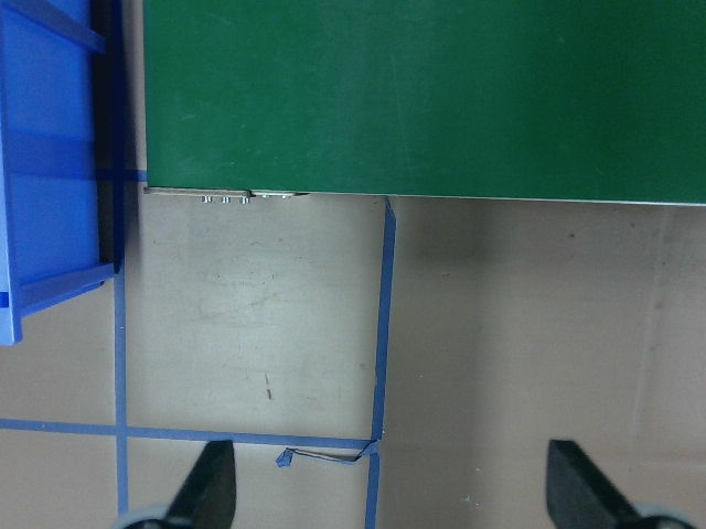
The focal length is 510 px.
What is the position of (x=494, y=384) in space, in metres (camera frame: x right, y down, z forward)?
(0.128, 0.108, 0.471)

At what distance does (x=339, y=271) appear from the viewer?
457 millimetres

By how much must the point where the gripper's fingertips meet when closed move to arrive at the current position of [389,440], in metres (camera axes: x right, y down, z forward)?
(0.019, 0.105, 0.319)

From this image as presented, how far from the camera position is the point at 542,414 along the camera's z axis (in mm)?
474

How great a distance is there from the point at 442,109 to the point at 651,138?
0.501 feet

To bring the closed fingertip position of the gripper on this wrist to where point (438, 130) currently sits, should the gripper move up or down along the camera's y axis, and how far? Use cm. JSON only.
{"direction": "up", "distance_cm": 15.6}

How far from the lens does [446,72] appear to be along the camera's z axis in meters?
0.365

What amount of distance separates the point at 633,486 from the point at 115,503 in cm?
49.5

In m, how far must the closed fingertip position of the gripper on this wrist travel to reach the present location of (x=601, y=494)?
0.063

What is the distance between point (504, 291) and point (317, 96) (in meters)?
0.235

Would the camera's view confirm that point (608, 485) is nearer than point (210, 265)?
Yes

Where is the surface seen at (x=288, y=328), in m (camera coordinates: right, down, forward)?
(-0.061, 0.057, 0.465)

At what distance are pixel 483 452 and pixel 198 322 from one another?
0.291m

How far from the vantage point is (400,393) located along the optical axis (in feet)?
1.550

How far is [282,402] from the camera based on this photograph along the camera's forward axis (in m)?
0.475

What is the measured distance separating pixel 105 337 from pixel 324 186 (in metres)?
0.258

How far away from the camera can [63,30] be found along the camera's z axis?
1.205 feet

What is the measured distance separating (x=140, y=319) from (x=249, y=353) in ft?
0.339

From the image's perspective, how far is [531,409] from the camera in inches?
18.65

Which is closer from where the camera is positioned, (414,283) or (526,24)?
(526,24)

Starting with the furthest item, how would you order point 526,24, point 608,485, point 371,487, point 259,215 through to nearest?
point 371,487, point 259,215, point 526,24, point 608,485

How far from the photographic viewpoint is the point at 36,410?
0.478 meters

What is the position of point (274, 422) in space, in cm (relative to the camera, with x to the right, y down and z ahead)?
(-7.6, 14.6, 47.7)

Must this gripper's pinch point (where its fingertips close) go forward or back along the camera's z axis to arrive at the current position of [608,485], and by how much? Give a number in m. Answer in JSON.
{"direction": "back", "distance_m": 0.041}

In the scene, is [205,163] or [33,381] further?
[33,381]

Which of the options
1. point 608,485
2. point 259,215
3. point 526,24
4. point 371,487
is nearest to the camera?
point 608,485

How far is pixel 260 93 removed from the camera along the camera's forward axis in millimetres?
368
